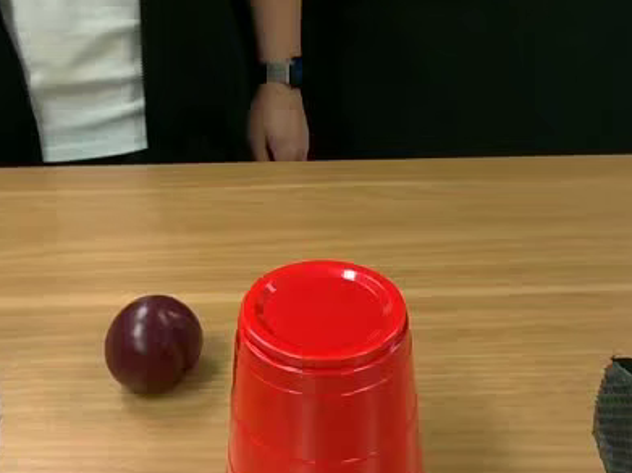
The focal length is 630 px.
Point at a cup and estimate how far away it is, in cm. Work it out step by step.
Pixel: (325, 468)
Opposite edges: (231, 405), (416, 405)
Size in the image = 416 - 231 = 185 px
Physical size ≈ 6.4 cm
Distance = focal length × physical size / size in the image = 630 × 6.4 / 185 = 21.8 cm
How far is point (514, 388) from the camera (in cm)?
34.6
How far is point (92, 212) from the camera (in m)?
0.554
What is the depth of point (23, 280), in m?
0.459
